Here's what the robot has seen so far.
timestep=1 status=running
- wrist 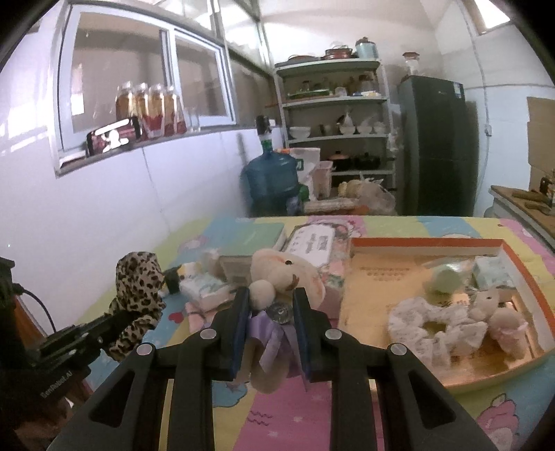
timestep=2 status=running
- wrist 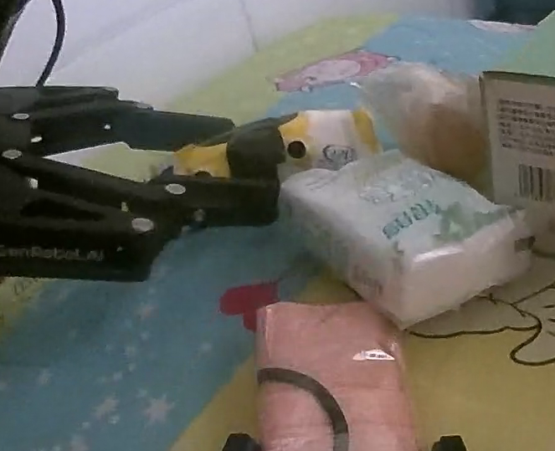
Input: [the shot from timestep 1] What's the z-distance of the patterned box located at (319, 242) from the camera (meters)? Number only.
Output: 0.258
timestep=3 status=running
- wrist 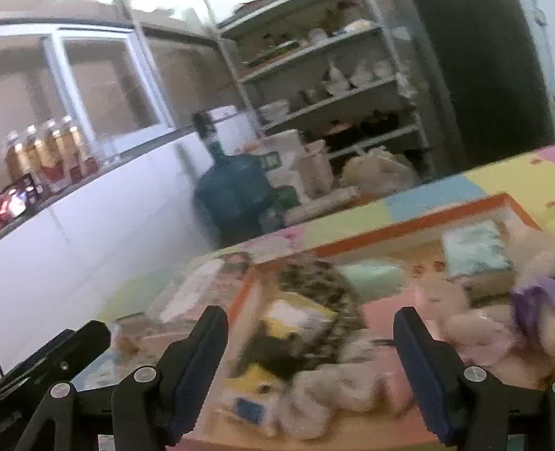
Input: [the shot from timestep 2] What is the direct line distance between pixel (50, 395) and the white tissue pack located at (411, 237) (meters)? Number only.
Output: 0.145
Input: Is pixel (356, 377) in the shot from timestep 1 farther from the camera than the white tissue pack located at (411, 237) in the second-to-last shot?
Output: No.
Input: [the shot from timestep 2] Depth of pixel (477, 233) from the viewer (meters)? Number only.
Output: 0.132
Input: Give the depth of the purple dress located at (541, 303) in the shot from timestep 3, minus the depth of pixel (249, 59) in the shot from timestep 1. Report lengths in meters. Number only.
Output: -1.139
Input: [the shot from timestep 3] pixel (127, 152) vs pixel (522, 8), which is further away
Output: pixel (522, 8)
